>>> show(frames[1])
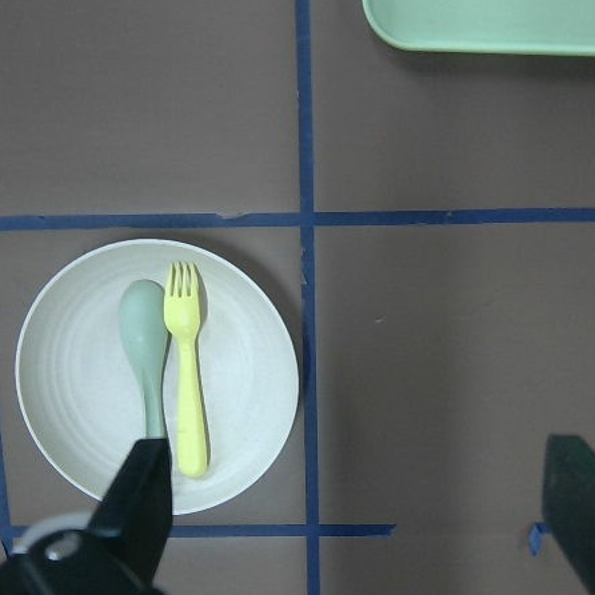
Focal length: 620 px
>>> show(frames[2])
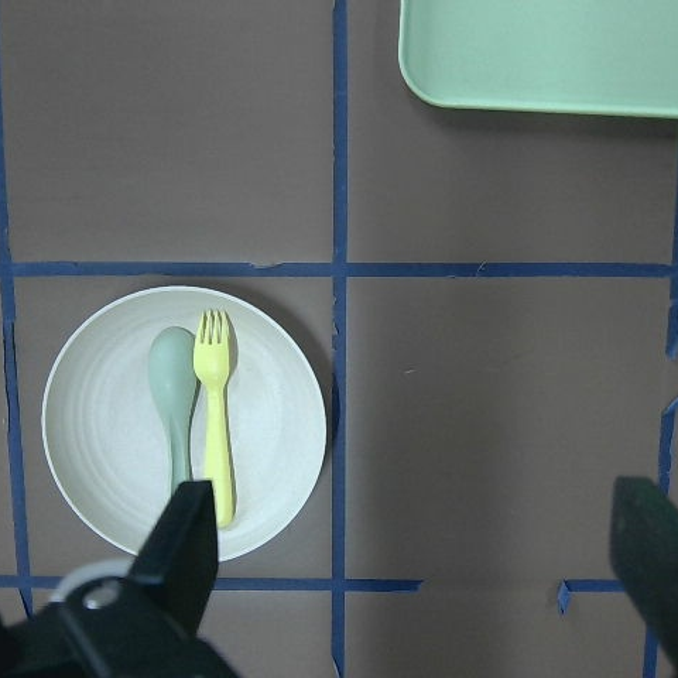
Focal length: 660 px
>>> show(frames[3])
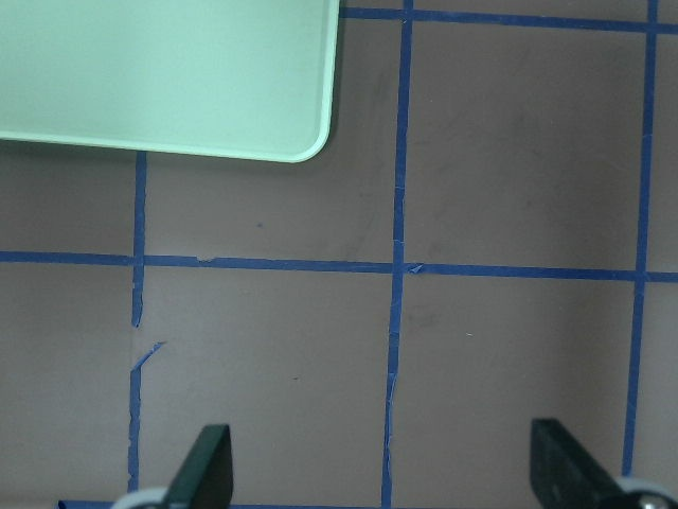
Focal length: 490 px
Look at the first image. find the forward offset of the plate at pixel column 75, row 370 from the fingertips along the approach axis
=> 283mm
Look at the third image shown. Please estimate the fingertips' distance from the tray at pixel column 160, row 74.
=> 409mm
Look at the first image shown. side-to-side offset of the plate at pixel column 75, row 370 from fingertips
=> 189mm to the left
